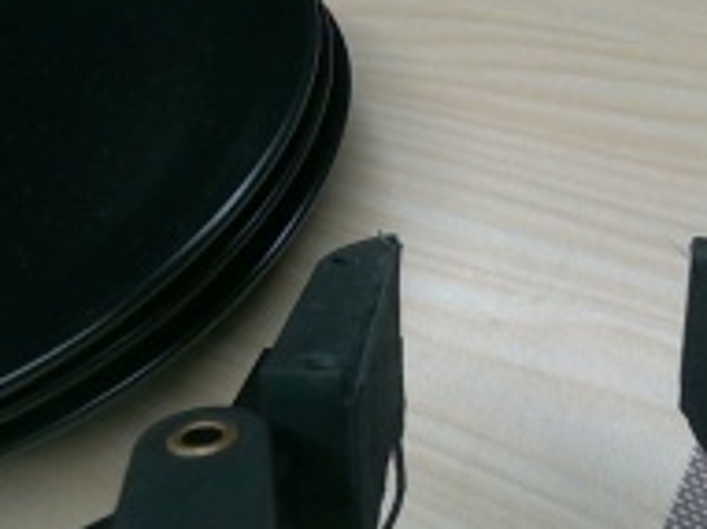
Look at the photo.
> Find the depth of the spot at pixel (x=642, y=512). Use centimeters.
16.4 cm
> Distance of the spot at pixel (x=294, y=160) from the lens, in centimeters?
20.1 cm
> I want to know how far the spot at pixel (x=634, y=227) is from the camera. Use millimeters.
210 mm
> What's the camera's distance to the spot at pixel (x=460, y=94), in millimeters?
259 mm
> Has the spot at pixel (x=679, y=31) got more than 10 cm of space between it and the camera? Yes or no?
yes
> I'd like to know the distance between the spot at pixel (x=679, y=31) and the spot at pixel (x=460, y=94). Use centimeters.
7.7 cm
